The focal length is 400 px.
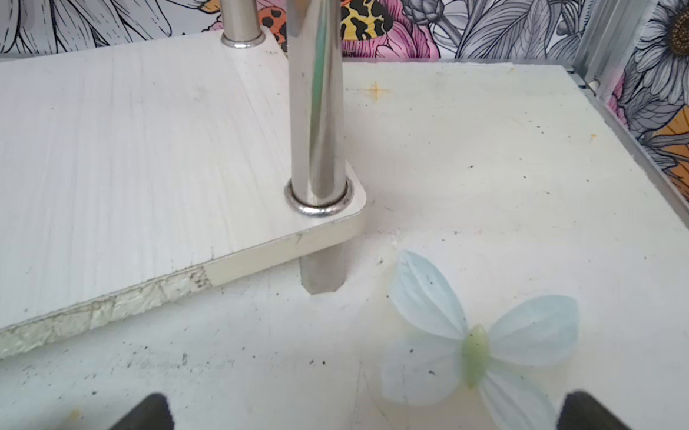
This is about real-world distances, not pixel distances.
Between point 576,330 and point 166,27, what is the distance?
1.469ft

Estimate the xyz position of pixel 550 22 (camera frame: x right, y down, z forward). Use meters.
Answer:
(0.229, -0.199, 0.412)

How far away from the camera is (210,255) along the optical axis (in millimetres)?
163

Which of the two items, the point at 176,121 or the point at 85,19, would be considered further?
the point at 85,19

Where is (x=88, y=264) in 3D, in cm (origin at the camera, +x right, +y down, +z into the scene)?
(-9.8, 1.7, 16.0)

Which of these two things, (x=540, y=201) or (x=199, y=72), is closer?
(x=199, y=72)

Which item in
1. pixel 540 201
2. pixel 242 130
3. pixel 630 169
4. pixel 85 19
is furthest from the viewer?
pixel 85 19

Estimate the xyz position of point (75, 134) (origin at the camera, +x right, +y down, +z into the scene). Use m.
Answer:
(-0.139, -0.040, 0.212)

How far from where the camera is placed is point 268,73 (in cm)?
25.5

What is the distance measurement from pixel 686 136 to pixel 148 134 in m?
0.432

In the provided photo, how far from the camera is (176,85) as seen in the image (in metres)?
0.245

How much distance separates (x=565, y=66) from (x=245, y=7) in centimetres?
36.6

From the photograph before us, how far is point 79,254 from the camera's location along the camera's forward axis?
0.537ft

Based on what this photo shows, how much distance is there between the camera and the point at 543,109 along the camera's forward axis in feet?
1.131

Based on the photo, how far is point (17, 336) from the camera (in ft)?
0.482

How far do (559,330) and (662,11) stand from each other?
33.9 centimetres

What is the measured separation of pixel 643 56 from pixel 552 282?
0.993 ft

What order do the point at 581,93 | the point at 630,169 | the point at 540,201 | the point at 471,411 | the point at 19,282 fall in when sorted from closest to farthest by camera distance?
the point at 19,282 < the point at 471,411 < the point at 540,201 < the point at 630,169 < the point at 581,93

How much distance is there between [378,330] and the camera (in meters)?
0.214

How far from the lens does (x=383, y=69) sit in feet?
1.267

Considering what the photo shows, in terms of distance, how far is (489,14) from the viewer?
0.407 meters

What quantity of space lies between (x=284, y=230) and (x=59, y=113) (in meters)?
0.153
